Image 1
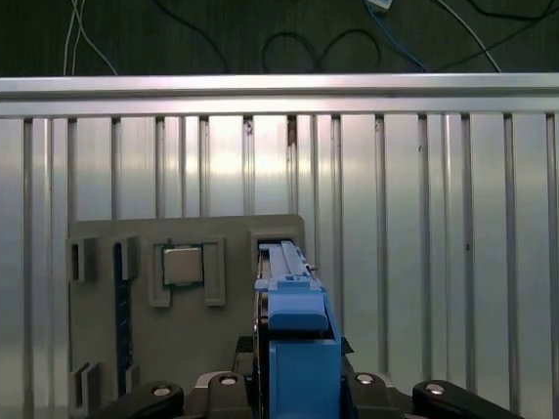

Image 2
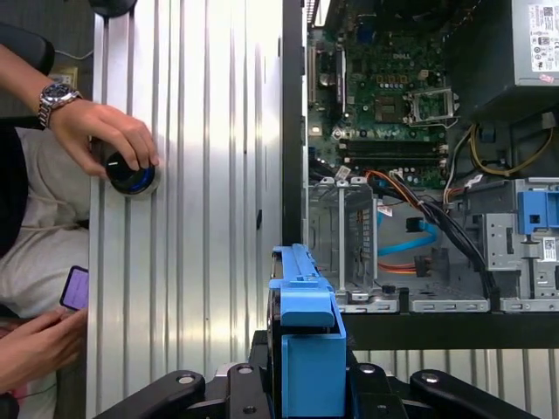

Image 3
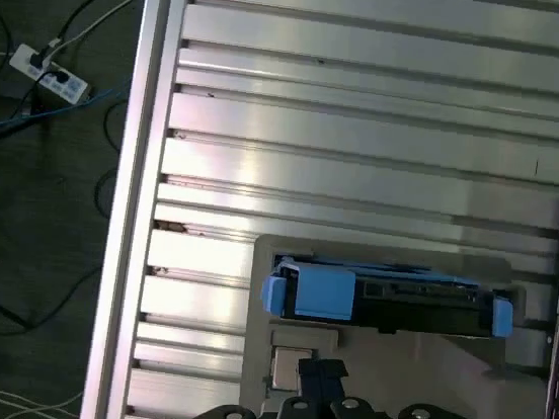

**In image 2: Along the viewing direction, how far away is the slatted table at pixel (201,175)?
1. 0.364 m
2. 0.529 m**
2

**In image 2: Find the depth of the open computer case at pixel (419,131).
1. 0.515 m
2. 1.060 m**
1

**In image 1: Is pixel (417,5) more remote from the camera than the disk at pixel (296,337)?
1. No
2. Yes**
2

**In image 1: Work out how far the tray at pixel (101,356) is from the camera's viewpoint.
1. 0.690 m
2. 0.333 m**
2

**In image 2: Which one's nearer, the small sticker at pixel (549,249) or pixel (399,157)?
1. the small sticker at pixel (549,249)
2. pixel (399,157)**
1

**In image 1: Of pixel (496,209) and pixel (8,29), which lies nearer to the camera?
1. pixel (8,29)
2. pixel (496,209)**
2

